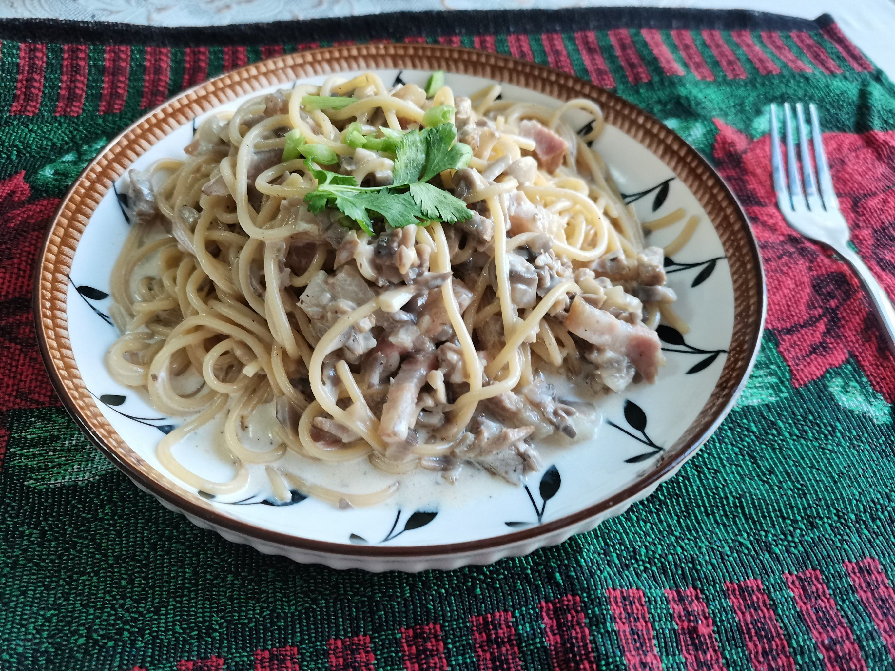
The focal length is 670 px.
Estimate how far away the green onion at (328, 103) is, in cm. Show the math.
Opposite edges: (301, 101), (355, 101)
True size ≈ 1.9 cm
Size in pixels = 355 - 301 = 54 px
Depth = focal length × true size / size in pixels = 670 × 1.9 / 54 = 23.6 cm
